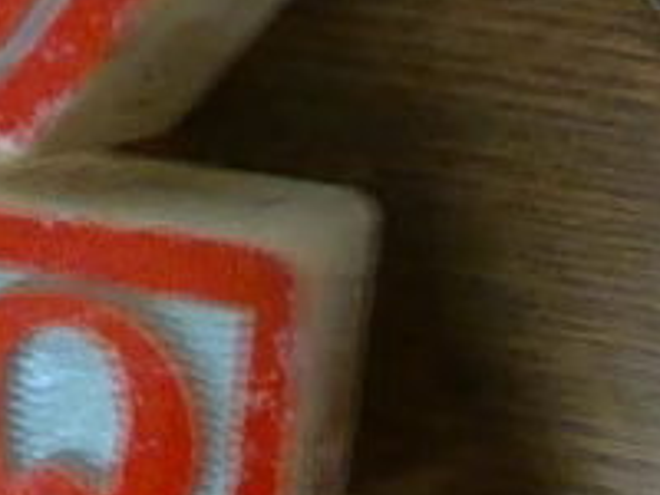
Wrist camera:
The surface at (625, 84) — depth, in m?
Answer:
0.092 meters
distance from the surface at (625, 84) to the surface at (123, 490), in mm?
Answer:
54 millimeters
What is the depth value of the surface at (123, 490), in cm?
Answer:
6.9 centimeters
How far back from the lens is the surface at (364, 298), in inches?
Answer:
3.8 inches
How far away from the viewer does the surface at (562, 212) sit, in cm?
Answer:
9.4 centimeters
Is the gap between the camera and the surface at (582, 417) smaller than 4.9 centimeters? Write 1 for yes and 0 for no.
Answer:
0
